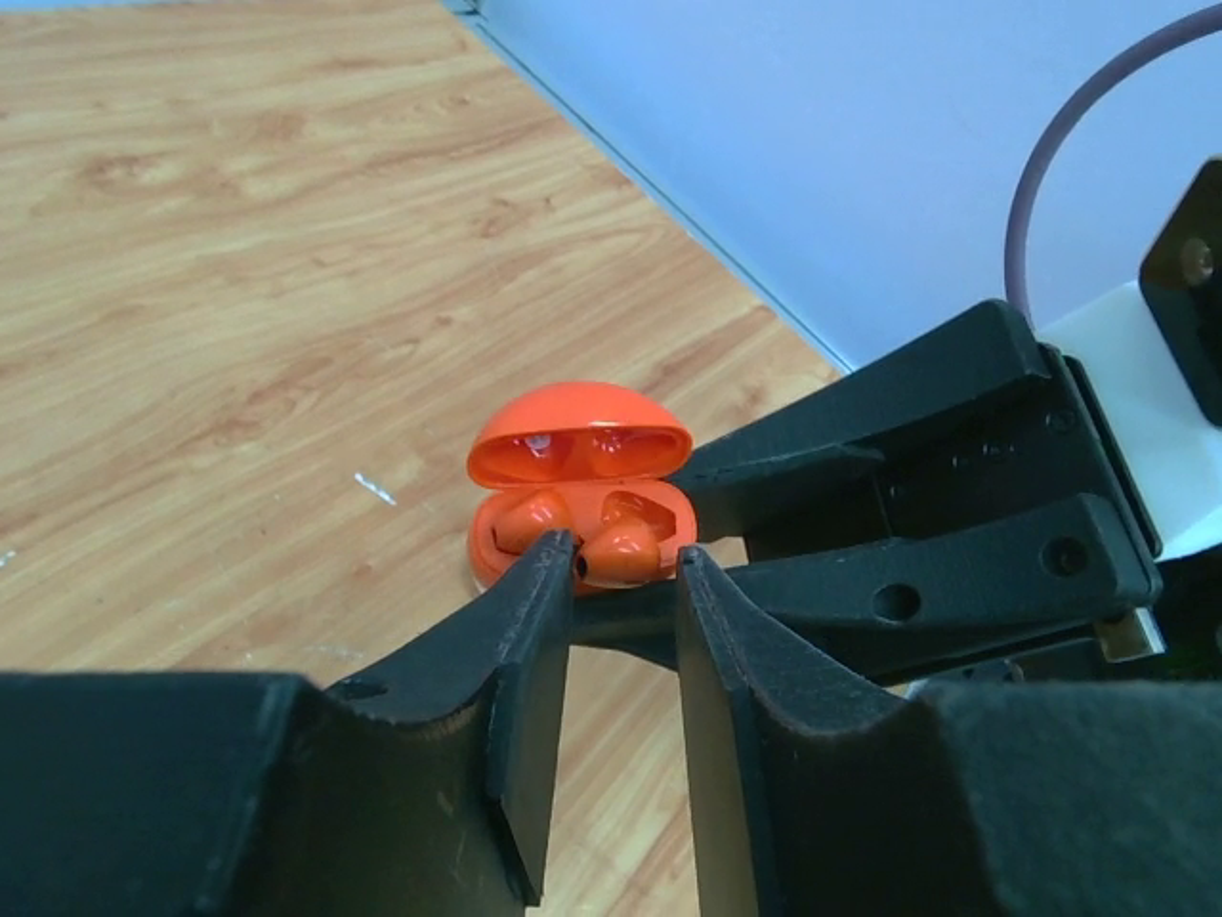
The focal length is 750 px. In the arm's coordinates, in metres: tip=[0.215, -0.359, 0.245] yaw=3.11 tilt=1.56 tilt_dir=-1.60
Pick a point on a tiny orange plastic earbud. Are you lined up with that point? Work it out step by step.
Tiny orange plastic earbud: pixel (541, 511)
Going straight down, the gripper lands at: (585, 600)
Error right in the picture ≈ -0.016 m
Error up in the picture ≈ 0.007 m
Picture right, in the arm's axes = (cos(yaw), sin(yaw)) = (cos(3.11), sin(3.11)) = (-1.000, 0.032)
Picture up, in the arm's axes = (-sin(yaw), cos(yaw)) = (-0.032, -1.000)
Move = error right × picture right + error up × picture up = -0.016 × (-1.000, 0.032) + 0.007 × (-0.032, -1.000) = (0.016, -0.008) m
Goal = tip + move = (0.215, -0.359) + (0.016, -0.008) = (0.231, -0.367) m
Distance to move = √(0.016² + (-0.008)²) = 0.018 m
Lined up (within 0.02 m)? 0.018 < 0.02, so yes
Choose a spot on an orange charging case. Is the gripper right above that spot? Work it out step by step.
Orange charging case: pixel (596, 444)
Going straight down, the gripper lands at: (585, 600)
Error right in the picture ≈ -0.008 m
Error up in the picture ≈ 0.023 m
Picture right, in the arm's axes = (cos(yaw), sin(yaw)) = (cos(3.11), sin(3.11)) = (-1.000, 0.032)
Picture up, in the arm's axes = (-sin(yaw), cos(yaw)) = (-0.032, -1.000)
Move = error right × picture right + error up × picture up = -0.008 × (-1.000, 0.032) + 0.023 × (-0.032, -1.000) = (0.007, -0.023) m
Goal = tip + move = (0.215, -0.359) + (0.007, -0.023) = (0.222, -0.382) m
Distance to move = √(0.007² + (-0.023)²) = 0.024 m
Lined up (within 0.02 m)? 0.024 ≥ 0.02, so no
